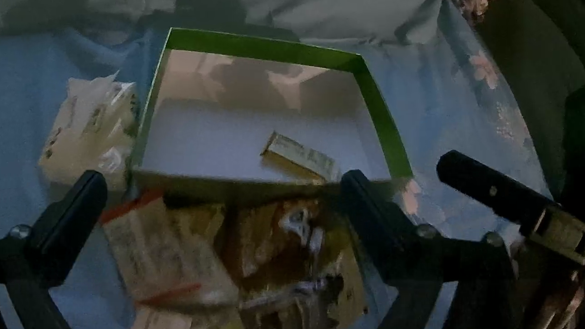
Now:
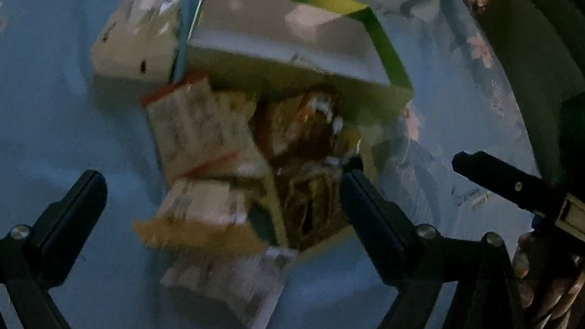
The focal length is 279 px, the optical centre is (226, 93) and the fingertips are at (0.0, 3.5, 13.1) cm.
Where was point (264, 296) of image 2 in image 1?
out of view
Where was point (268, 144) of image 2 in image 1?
[238, 260]
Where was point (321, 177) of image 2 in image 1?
[292, 306]
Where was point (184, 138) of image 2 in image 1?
[143, 267]
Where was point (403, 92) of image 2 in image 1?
[400, 180]
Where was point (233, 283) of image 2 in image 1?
out of view
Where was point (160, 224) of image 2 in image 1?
out of view
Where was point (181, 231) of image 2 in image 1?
out of view
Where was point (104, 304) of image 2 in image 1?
out of view
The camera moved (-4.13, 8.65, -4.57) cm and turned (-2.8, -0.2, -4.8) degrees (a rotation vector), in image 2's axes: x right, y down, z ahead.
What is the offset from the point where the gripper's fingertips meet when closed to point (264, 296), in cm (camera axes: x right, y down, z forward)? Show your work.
Match in image 1: out of view, so can't triangulate
Depth: about 15.3 cm
Right of the camera: about 2.6 cm
Down from the camera: about 13.8 cm
Offset = (right, down, depth) - fingertips = (2.6, 13.8, 15.3) - (0.0, 3.5, 13.1) = (2.6, 10.3, 2.2) cm
If I closed now, would that point be between the fingertips? no
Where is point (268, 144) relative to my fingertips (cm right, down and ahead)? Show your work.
Match in image 1: (238, 260)
Lens distortion: too large to triangulate
Depth: about 25.8 cm
Right of the camera = (x - centre x) * depth / focal length = (268 - 226) * 25.8 / 279 = 3.9 cm
Down from the camera = (y - centre y) * depth / focal length = (144 - 93) * 25.8 / 279 = 4.7 cm
Offset = (right, down, depth) - fingertips = (3.9, 4.7, 25.8) - (0.0, 3.5, 13.1) = (3.9, 1.2, 12.7) cm
If I closed now, would that point be between the fingertips? no
